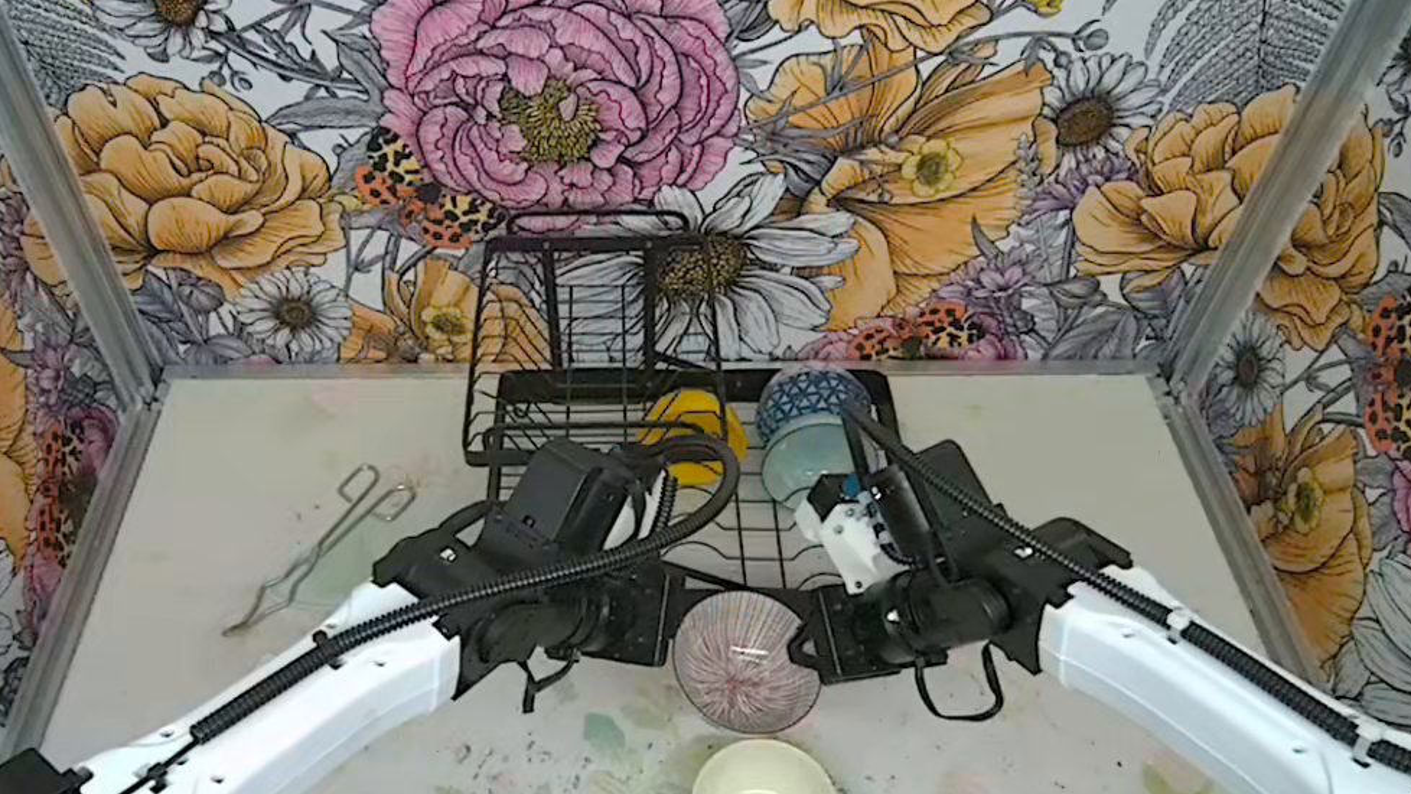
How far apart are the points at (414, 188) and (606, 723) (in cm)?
55.6
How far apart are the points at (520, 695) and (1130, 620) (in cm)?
34.6
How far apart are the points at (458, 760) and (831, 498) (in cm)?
40.1
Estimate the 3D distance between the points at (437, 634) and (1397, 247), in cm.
90.1
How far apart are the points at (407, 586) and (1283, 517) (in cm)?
95.0
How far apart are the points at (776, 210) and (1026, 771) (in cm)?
58.4
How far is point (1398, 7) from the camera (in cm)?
92.8
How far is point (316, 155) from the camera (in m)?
1.069
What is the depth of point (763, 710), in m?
0.844
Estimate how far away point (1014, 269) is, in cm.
118.1
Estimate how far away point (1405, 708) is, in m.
0.941
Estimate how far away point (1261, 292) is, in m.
1.147
